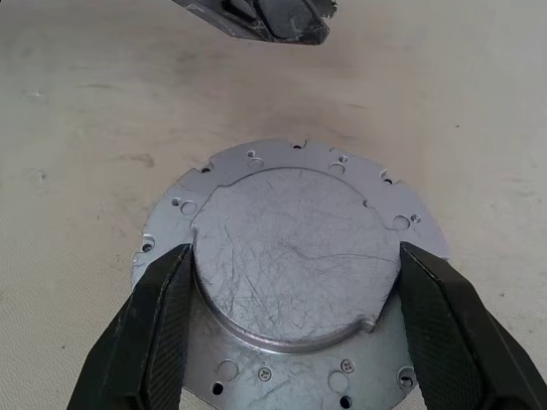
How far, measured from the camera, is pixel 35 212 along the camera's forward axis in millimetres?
157

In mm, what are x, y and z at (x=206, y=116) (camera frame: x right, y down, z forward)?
(-32, -43, 188)

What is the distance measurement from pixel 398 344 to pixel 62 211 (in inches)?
5.41

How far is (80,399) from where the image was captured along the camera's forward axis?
0.060 meters

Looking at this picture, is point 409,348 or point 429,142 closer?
point 409,348

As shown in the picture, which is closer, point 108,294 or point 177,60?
point 108,294

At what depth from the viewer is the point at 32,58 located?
0.685 ft

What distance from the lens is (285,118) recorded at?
187 millimetres

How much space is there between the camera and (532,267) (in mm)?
148

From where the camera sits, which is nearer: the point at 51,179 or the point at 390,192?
the point at 390,192

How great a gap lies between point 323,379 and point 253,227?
0.041m

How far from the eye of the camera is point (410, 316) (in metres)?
0.094

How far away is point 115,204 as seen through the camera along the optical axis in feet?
0.529

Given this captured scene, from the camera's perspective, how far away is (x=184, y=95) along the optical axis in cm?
19.5

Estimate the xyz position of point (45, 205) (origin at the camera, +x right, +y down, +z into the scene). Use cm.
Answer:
(-9.7, 0.0, 15.9)

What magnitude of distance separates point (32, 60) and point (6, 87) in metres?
0.023

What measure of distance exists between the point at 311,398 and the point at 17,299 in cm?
11.5
